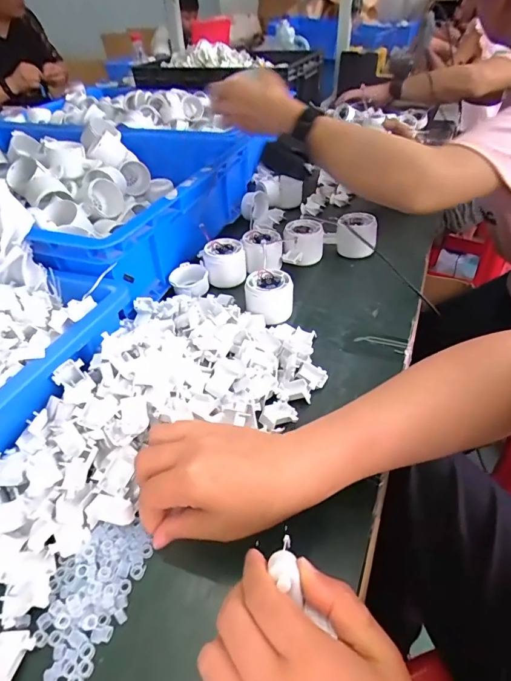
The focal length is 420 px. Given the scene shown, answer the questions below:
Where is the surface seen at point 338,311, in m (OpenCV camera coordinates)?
(0.108, -0.038, 0.542)

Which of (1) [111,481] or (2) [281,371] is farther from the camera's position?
(2) [281,371]

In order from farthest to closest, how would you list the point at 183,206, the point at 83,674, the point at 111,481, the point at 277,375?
the point at 183,206 > the point at 277,375 > the point at 111,481 > the point at 83,674

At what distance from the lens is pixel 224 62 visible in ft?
3.799

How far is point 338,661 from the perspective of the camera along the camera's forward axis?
0.198 meters

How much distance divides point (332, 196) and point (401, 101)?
32.52 inches

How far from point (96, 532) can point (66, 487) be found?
0.041m

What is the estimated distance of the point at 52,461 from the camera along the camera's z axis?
345 millimetres

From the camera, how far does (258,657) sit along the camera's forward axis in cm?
20.2

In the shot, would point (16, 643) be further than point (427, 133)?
No

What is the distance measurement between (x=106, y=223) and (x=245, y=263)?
0.714 ft

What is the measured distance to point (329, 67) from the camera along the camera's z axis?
4.594 ft

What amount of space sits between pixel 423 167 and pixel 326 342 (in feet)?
0.718

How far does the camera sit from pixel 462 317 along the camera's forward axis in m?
1.029

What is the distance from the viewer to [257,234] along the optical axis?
60.7 centimetres

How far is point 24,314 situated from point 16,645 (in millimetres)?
300

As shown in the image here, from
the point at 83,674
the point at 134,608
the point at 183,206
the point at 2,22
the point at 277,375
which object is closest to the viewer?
the point at 83,674

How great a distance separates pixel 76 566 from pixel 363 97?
154.9 centimetres

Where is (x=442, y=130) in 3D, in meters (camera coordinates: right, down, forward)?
(0.583, -0.652, 1.304)

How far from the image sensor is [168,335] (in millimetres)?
429

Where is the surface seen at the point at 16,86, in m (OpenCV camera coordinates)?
(-0.925, -0.984, 1.621)

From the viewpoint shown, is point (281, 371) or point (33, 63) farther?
point (33, 63)

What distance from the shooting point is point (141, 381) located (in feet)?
1.218
